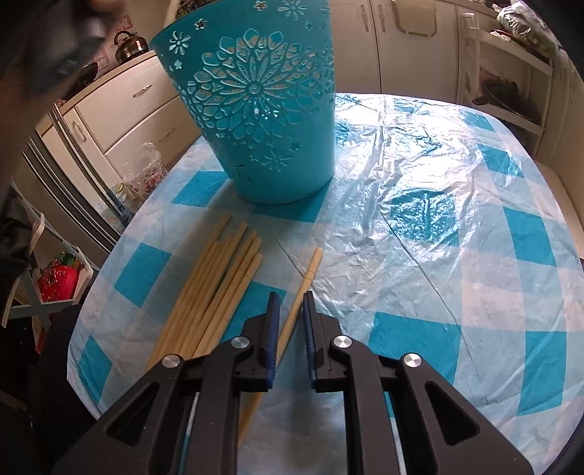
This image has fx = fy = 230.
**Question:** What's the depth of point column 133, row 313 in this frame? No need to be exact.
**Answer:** It's roughly 15 cm from the lens.

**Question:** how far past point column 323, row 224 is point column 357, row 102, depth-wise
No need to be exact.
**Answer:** Point column 357, row 102 is 12 cm farther back.

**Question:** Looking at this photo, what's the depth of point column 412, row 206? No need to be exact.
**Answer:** It's 16 cm away.

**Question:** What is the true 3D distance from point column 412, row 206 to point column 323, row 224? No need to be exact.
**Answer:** ~7 cm

